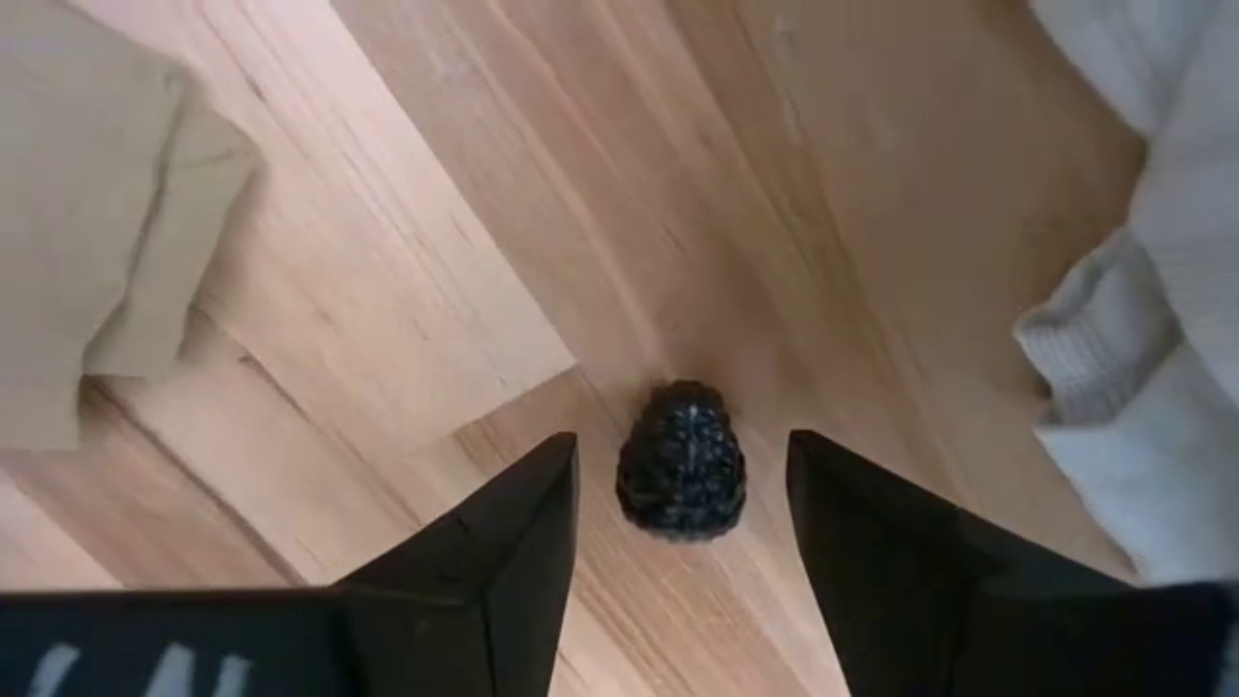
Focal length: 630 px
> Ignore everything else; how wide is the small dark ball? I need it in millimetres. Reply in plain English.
Roughly 22 mm.
